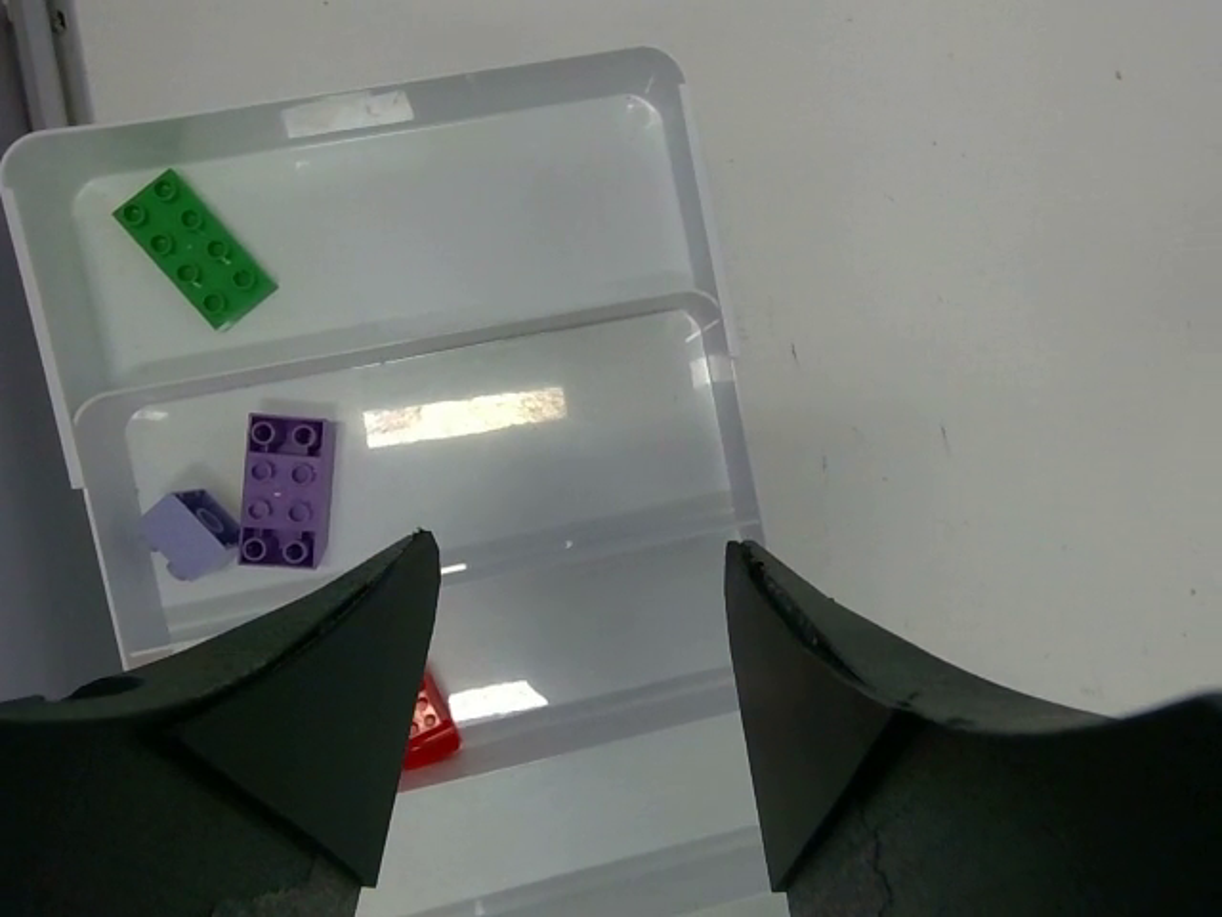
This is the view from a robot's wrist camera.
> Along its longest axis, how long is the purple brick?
2.5 inches
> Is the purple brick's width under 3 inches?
yep
